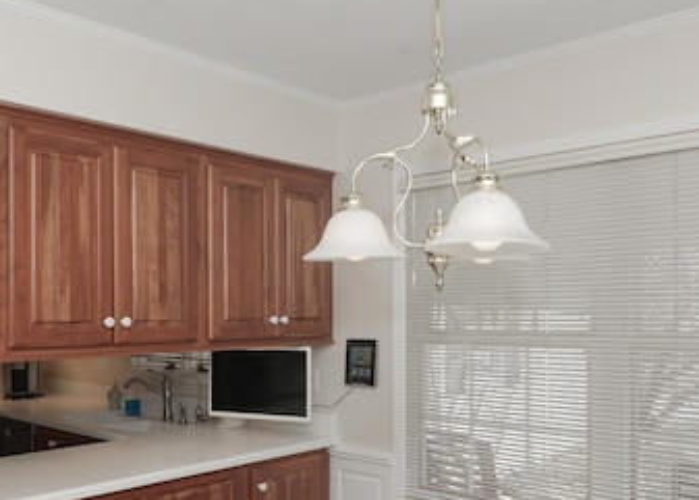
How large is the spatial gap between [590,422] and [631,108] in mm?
1162

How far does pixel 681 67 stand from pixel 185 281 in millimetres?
1997

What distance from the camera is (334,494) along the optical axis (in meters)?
3.39

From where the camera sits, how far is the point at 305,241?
349cm

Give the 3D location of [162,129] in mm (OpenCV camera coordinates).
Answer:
(-740, -465, 2819)

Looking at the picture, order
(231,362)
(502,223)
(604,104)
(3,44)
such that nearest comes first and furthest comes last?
(502,223) → (3,44) → (604,104) → (231,362)

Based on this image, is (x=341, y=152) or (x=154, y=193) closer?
(x=154, y=193)

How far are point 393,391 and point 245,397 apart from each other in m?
0.71

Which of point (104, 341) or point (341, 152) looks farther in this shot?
point (341, 152)

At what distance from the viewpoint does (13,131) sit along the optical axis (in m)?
2.41

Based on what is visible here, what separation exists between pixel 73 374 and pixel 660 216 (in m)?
4.04

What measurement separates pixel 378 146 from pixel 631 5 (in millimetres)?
1246

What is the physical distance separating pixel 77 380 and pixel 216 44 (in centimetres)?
310

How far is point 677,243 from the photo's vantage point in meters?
2.60

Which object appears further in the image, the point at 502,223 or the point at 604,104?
the point at 604,104

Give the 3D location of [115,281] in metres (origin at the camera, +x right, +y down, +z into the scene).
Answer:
(-0.90, 0.12, 2.67)

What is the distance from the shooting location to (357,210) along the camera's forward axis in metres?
1.77

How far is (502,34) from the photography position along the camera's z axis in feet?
9.12

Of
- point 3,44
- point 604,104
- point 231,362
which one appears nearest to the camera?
point 3,44

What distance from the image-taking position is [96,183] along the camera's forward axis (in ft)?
8.67

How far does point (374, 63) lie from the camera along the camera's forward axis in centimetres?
304

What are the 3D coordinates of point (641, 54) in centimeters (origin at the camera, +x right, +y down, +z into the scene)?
(104, -68, 273)

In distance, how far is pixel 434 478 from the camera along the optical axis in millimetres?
3130
